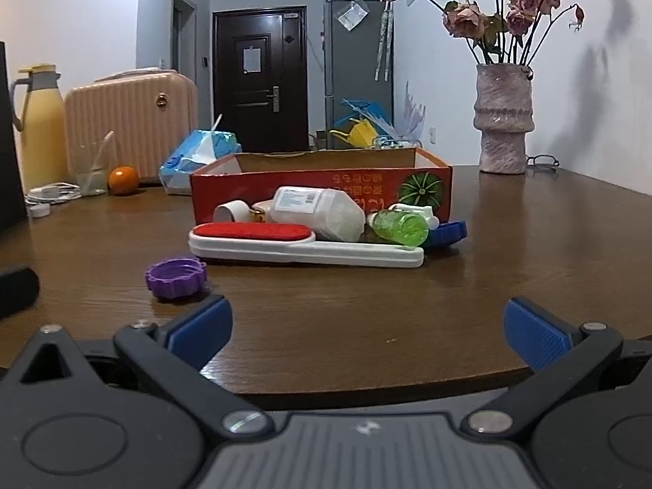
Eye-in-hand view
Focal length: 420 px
Operator: Tell me how wide the white bottle near (324, 211) is. Roughly is fine.
Robot: Approximately 0.04 metres
Operator: The purple lid near (176, 277) and the blue cap near (447, 232): which one is nearer to the camera?
Robot: The purple lid
Operator: The white bottle near (324, 211) and the pink case near (133, 127): distance? Roughly is fine.
Robot: Approximately 0.60 metres
Operator: The yellow flask near (40, 127) and the brown table near (537, 245): which one is nearer to the camera?
Robot: The brown table
Operator: Distance, the brown table near (537, 245) to the green bottle near (402, 227)? Roughly is fine.
Robot: Approximately 0.16 metres
